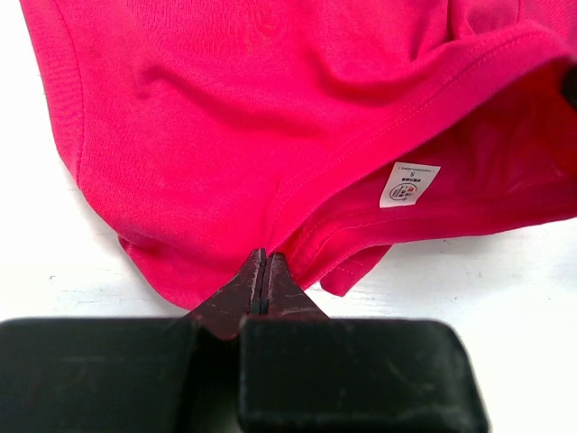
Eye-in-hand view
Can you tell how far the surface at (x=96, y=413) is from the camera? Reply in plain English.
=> About 30 millimetres from the camera.
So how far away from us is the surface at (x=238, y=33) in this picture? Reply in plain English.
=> Somewhere near 175 millimetres.
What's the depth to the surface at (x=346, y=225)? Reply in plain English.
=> About 192 millimetres.
